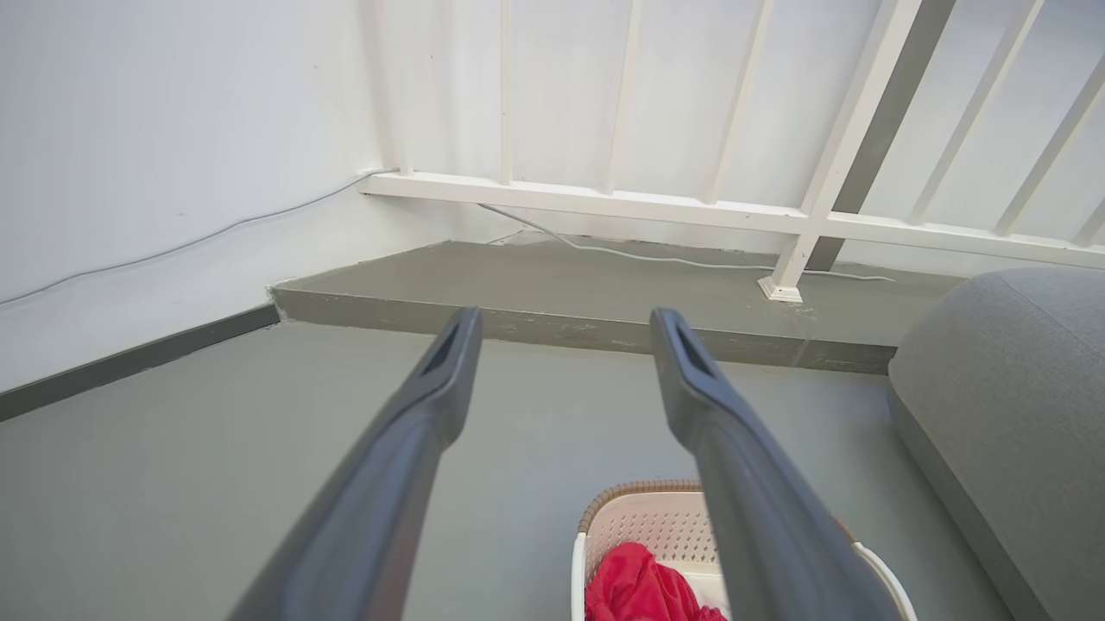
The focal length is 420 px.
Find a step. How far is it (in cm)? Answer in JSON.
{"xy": [565, 296], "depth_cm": 82.9}
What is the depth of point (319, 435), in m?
0.618
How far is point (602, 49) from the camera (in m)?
0.861
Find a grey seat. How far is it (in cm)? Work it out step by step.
Position in the image: (999, 360)
Edges: (997, 272), (997, 586)
Size in the image = 586 - 272 = 314 px
Physical size ~ 38.6 cm
Depth = focal length * physical size / size in the image = 420 * 38.6 / 314 = 51.6 cm
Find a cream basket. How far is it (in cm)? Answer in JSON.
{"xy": [646, 511], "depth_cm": 45.9}
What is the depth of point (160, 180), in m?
0.590
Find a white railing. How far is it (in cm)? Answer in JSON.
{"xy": [811, 221], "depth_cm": 78.0}
